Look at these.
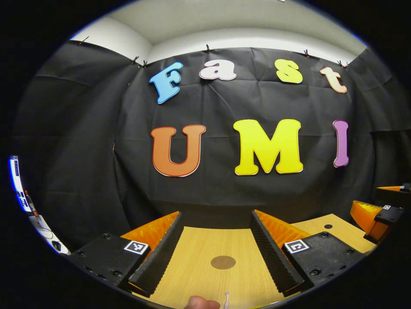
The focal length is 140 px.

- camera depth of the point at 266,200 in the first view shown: 0.485 metres.
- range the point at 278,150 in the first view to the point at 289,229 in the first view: 0.484 metres.
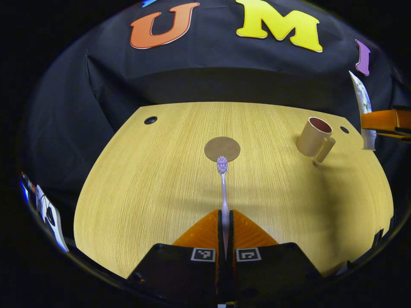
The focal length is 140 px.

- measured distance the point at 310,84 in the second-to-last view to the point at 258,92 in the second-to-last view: 0.401 metres.
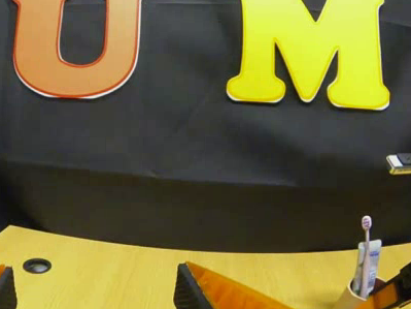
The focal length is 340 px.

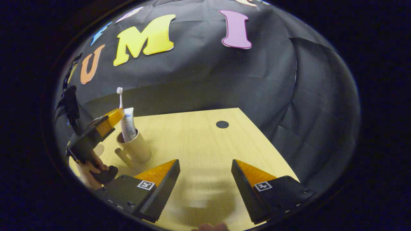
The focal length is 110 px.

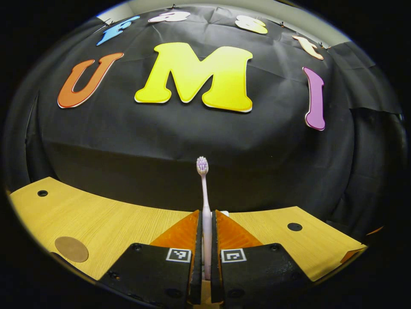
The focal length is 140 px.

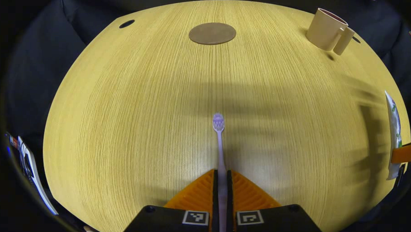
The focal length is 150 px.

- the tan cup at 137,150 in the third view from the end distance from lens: 0.243 metres.
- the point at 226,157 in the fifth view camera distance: 0.399 metres.
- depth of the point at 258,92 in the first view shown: 0.608 metres.
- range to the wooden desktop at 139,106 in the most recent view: 0.197 metres.
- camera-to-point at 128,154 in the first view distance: 0.595 metres.
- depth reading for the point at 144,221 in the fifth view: 0.305 metres.
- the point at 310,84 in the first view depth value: 0.551 metres.
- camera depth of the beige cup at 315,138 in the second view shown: 0.247 metres.
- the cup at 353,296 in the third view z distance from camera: 0.387 metres.
